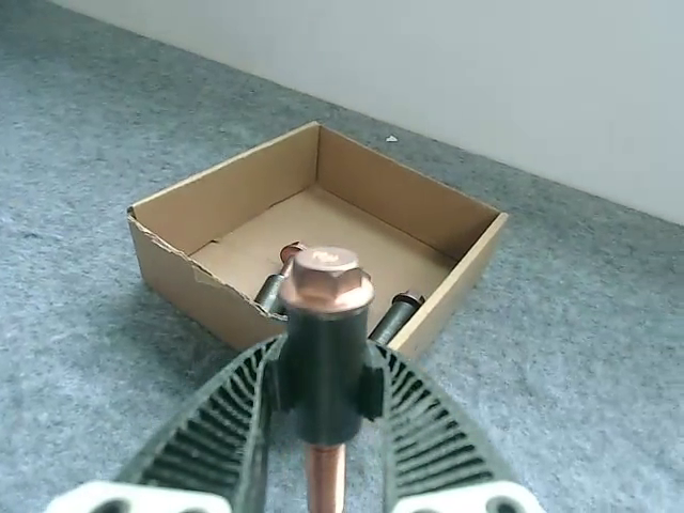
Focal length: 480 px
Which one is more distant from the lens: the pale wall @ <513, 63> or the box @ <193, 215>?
pale wall
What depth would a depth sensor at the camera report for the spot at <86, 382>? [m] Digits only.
0.225
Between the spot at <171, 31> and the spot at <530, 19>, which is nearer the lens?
spot at <530, 19>
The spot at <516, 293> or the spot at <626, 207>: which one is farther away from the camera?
spot at <626, 207>
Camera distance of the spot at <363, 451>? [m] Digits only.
0.218
